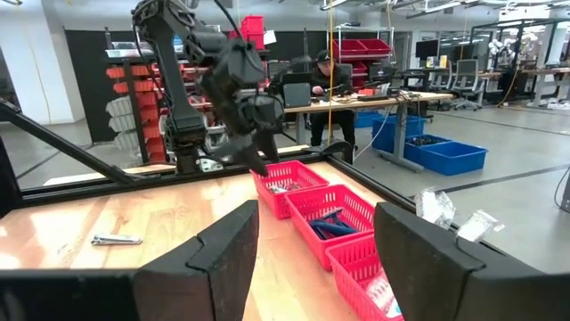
Where along the depth axis is the spot at (544,49), counting from the camera, in m?

The scene depth at the spot at (544,49) is 4.77 m.

depth from camera for the spot at (473,197)
Use m.

The spot at (473,197) lies at roughly 2.32 m from the camera.

Is it the spot at (269,107) or the spot at (362,120) that's closer to the camera?

Comparing how far the spot at (269,107) and the spot at (362,120) are from the camera, the nearer is the spot at (269,107).

